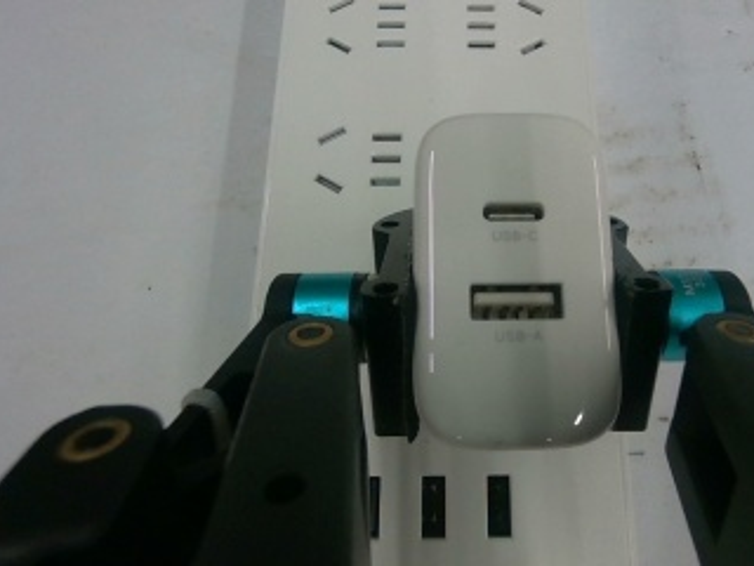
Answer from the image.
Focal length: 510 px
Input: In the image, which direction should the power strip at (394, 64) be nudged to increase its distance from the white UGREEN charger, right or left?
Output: Left
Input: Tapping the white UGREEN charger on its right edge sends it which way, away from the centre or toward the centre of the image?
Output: Toward the centre
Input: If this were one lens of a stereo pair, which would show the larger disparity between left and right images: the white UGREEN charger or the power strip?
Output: The white UGREEN charger
